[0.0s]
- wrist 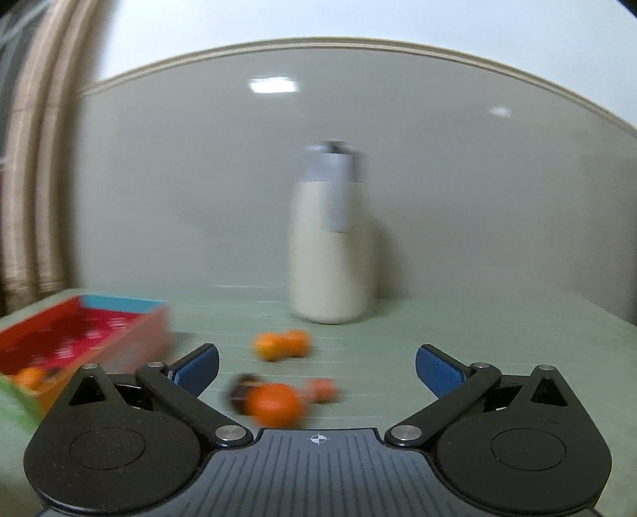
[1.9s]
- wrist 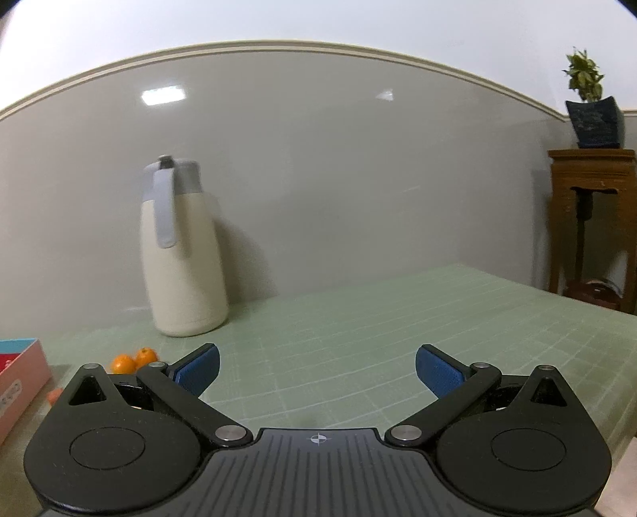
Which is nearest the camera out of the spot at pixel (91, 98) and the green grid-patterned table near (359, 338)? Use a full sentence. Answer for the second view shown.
Of the spot at pixel (91, 98) and the green grid-patterned table near (359, 338), the lower depth value goes to the green grid-patterned table near (359, 338).
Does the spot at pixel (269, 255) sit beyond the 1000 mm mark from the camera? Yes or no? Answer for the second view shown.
No
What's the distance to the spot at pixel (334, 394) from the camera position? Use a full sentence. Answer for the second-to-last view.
The spot at pixel (334, 394) has a depth from the camera of 258 mm.
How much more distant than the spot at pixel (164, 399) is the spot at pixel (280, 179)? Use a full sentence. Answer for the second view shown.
The extra depth of the spot at pixel (280, 179) over the spot at pixel (164, 399) is 504 mm.
